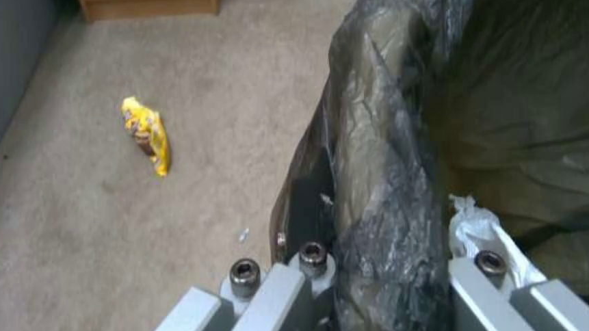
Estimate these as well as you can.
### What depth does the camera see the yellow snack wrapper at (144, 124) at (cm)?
Estimated at 74.3 cm.

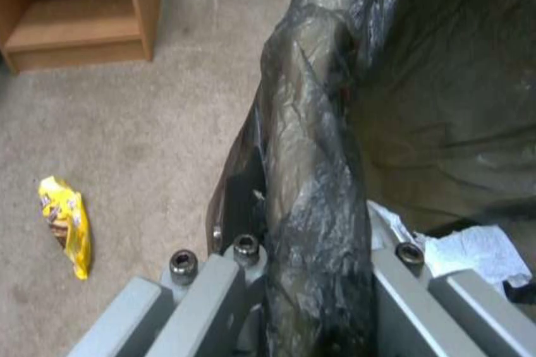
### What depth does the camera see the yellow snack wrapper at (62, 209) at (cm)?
Estimated at 60.2 cm.

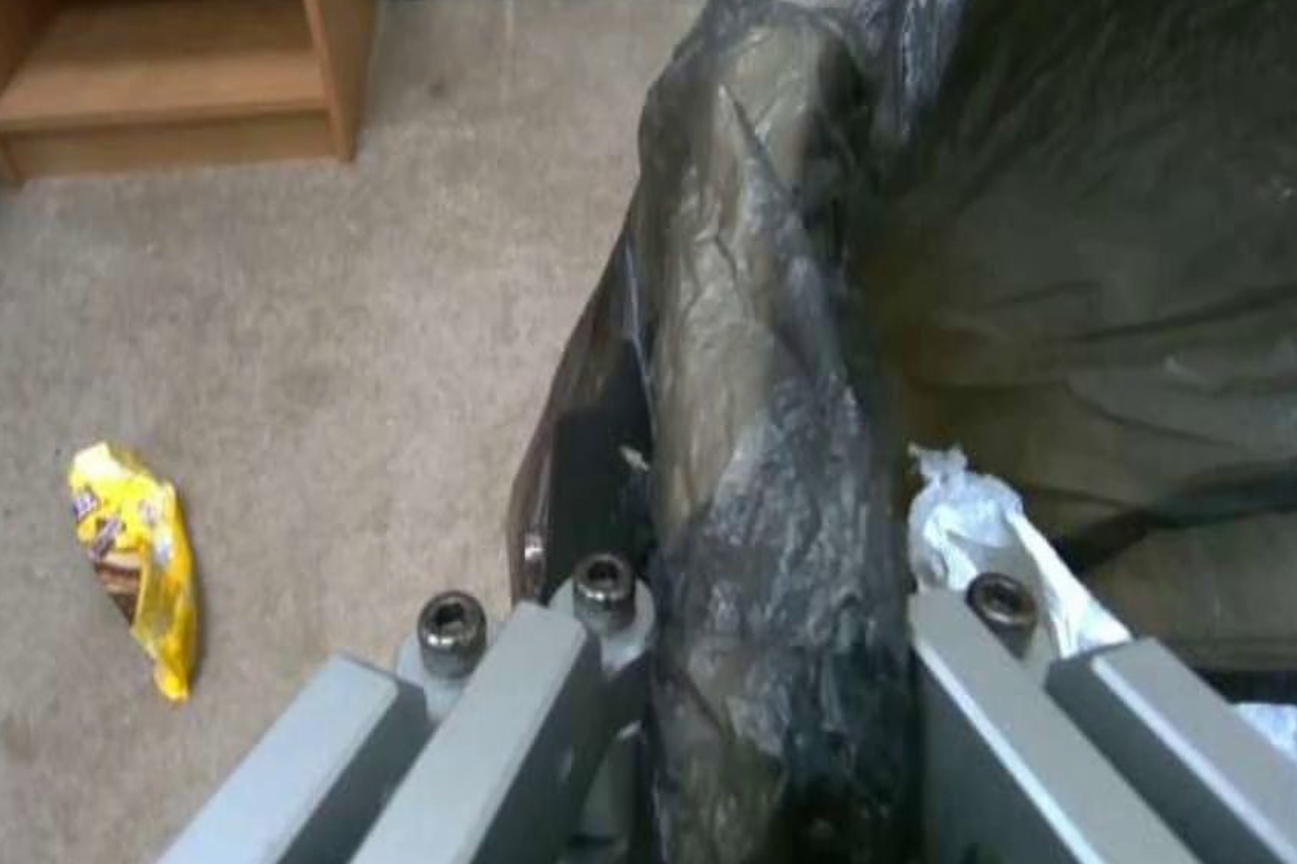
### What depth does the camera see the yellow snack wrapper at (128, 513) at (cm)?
Estimated at 60.0 cm.

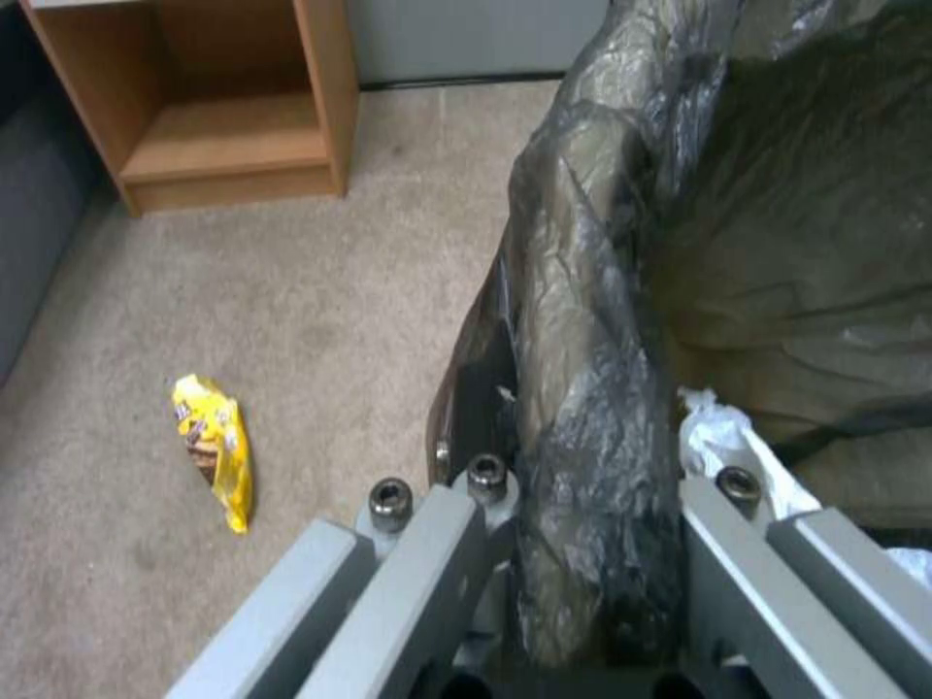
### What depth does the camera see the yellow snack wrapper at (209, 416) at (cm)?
Estimated at 61.0 cm.

